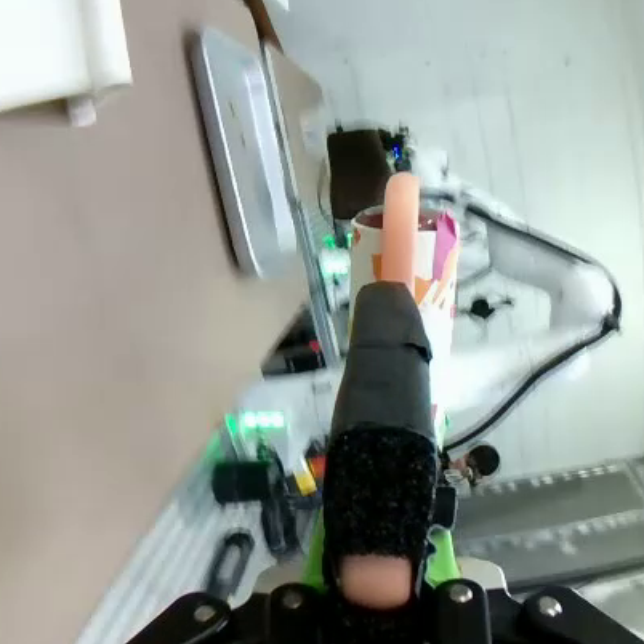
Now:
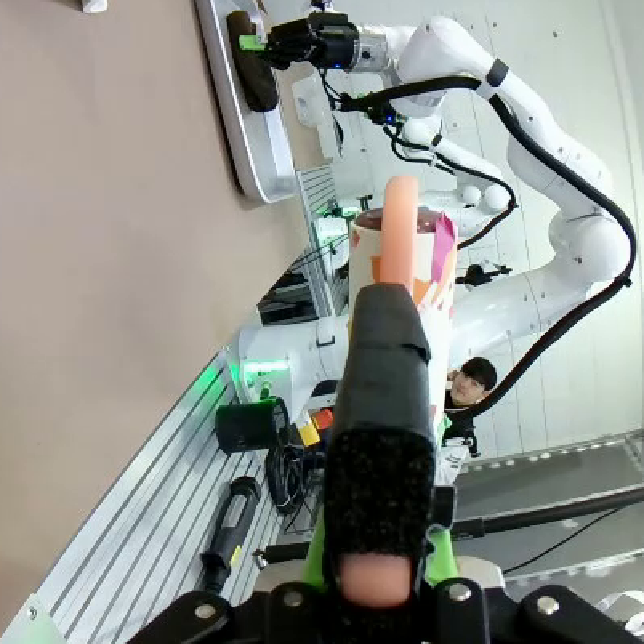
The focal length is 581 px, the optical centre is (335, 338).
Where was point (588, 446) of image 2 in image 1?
[590, 469]
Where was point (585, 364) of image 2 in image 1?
[589, 390]
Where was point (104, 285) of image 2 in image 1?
[99, 404]
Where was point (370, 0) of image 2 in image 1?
[382, 23]
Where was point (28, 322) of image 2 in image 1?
[28, 460]
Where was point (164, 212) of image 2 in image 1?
[157, 311]
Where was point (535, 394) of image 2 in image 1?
[539, 419]
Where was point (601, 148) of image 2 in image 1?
[610, 175]
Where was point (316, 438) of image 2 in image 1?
[312, 485]
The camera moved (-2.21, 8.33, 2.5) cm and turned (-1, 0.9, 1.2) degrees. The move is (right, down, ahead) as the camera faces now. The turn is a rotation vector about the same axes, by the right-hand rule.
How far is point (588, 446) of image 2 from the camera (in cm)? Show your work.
In image 1: (590, 469)
Lens distortion: too large to triangulate
Depth by eye ≈ 419.1 cm
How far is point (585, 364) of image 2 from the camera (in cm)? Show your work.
In image 1: (589, 390)
Lens distortion: too large to triangulate
Depth by eye ≈ 396.7 cm
